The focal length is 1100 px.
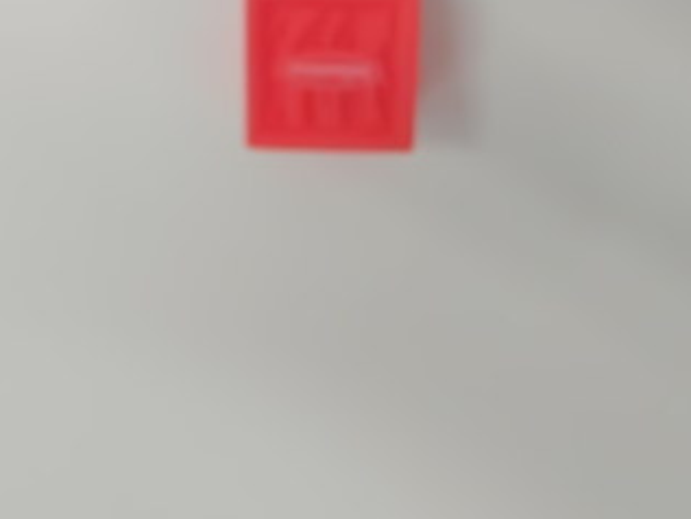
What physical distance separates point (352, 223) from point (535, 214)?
2.72 inches

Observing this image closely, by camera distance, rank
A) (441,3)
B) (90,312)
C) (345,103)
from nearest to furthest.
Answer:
(345,103) < (441,3) < (90,312)

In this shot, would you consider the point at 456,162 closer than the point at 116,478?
Yes

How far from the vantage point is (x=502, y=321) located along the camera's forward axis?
1.413ft

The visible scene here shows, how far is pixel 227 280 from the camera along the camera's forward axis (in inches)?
16.74

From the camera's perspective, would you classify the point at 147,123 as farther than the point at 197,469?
No

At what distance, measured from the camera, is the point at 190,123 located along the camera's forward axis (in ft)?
1.328

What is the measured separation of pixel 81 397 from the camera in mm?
442

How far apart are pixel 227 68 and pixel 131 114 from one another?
40mm

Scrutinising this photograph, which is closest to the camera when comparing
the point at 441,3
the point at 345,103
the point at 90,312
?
the point at 345,103

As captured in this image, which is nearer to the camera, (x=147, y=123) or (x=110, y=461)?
(x=147, y=123)

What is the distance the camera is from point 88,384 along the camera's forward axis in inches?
17.33

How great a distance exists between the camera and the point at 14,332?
1.420 ft

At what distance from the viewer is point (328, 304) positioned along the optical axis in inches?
16.86

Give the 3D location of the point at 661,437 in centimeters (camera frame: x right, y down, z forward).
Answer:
(12.6, 7.0, 44.7)

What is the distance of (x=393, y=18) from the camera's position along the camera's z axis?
1.120 ft

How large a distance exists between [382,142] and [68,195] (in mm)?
132

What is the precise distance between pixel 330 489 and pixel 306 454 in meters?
0.018

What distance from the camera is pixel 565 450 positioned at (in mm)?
450

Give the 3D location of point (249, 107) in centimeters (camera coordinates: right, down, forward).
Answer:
(-3.1, -4.8, 34.9)

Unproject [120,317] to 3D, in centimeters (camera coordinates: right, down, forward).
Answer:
(-8.7, 2.2, 43.0)

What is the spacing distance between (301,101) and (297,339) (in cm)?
11.8

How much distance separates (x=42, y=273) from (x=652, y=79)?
0.240 metres
